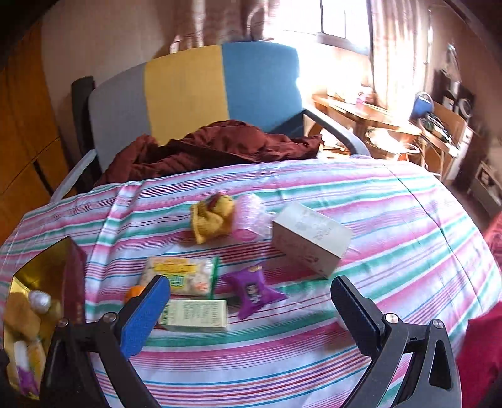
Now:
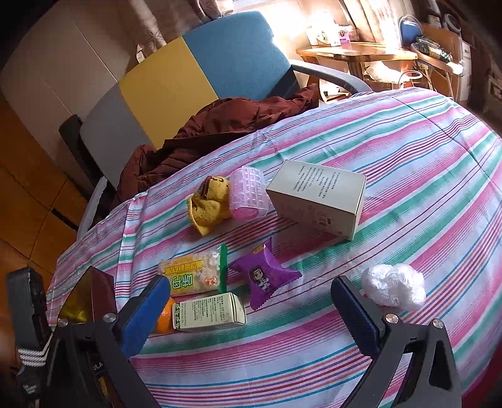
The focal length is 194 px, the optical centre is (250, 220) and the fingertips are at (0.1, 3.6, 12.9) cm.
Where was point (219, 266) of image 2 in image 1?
[212, 275]
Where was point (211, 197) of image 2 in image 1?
[217, 212]
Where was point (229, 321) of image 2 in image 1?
[219, 326]
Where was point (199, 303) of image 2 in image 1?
[191, 304]
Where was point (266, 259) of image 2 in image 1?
[261, 279]
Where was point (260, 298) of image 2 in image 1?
[248, 311]
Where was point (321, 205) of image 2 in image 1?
[316, 246]
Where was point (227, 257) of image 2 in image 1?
[219, 269]
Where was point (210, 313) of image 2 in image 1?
[201, 316]
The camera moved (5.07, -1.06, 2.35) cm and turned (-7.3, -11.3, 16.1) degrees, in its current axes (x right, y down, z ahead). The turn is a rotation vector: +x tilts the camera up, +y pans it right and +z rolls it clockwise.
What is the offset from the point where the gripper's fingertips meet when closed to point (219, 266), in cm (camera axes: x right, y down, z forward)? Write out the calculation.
In image 1: (212, 275)
Lens distortion: small
Corrected for the turn = (212, 275) rotated by (7.3, 11.3, -16.1) degrees = (263, 252)
Parallax in x = 263 - 219 = 44 px
Pixels from centre = 263 - 250 = 13 px
Depth = (focal length · move right - pixels from centre · move ahead) / parallax = (194 · 5.07 - 13 · 2.35) / 44 = (983.58 - 30.55) / 44 = 953.03 / 44 = 21.7 cm
Right of the camera ≈ -3.5 cm
Down from the camera ≈ 5.4 cm
Offset = (right, down, depth) - fingertips = (-3.5, 5.4, 21.7) - (0.1, 3.6, 12.9) = (-3.6, 1.8, 8.8) cm
If I closed now, would that point be between the fingertips? no
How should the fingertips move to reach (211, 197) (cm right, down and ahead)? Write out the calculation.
In image 1: (217, 212)
Lens distortion: small
Corrected for the turn = (217, 212) rotated by (7.3, 11.3, -16.1) degrees = (251, 192)
Parallax in x = 251 - 211 = 40 px
Pixels from centre = 251 - 250 = 1 px
Depth = (focal length · move right - pixels from centre · move ahead) / parallax = (194 · 5.07 - 1 · 2.35) / 40 = (983.58 - 2.35) / 40 = 981.23 / 40 = 24.5 cm
Right of the camera = (x - centre x) · depth / focal length = (211 - 250) · 24.5 / 194 = -4.9 cm
Down from the camera = (y - centre y) · depth / focal length = (197 - 220) · 24.5 / 194 = -2.9 cm
Offset = (right, down, depth) - fingertips = (-4.9, -2.9, 24.5) - (0.1, 3.6, 12.9) = (-5.0, -6.5, 11.6) cm
If I closed now, would that point be between the fingertips? no
